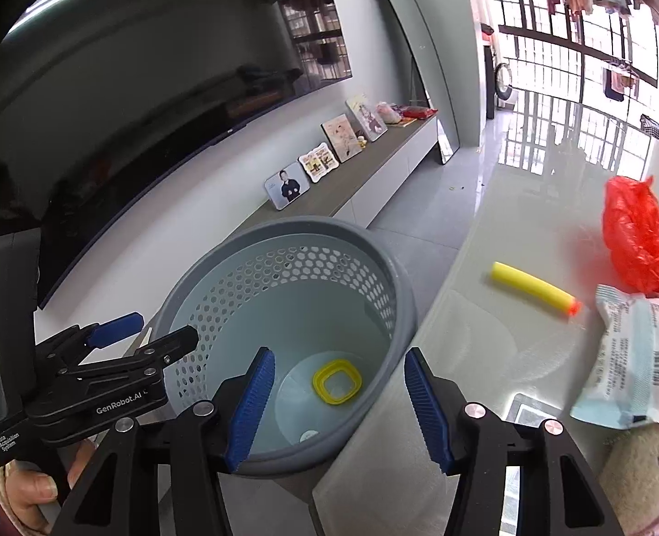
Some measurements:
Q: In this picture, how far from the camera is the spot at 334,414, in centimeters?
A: I'd estimate 38.0 centimeters.
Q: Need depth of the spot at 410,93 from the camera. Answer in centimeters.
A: It's roughly 172.2 centimeters from the lens.
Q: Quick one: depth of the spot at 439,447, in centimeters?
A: 6.3 centimeters from the camera.
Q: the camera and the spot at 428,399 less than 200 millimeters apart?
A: yes
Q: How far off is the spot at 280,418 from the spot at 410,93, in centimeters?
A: 213.6 centimeters or so.
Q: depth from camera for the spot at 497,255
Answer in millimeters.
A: 186 millimeters from the camera.
